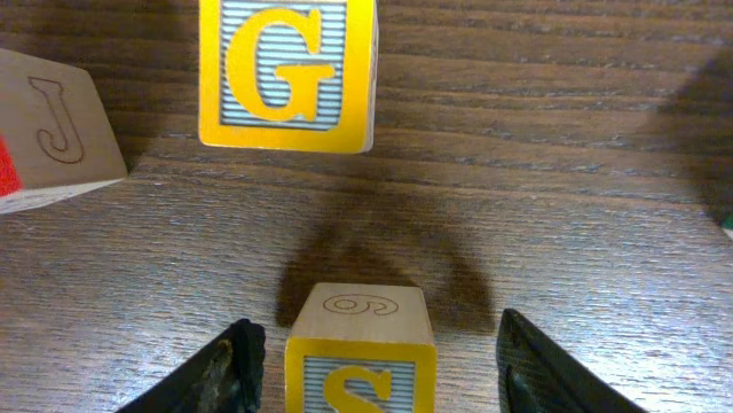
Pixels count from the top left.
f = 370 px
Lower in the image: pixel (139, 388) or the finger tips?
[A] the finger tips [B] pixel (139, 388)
[B]
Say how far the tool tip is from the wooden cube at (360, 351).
2.2 centimetres
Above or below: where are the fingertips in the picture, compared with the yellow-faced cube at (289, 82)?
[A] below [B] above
[A]
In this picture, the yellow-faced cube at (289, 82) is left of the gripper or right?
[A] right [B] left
[B]
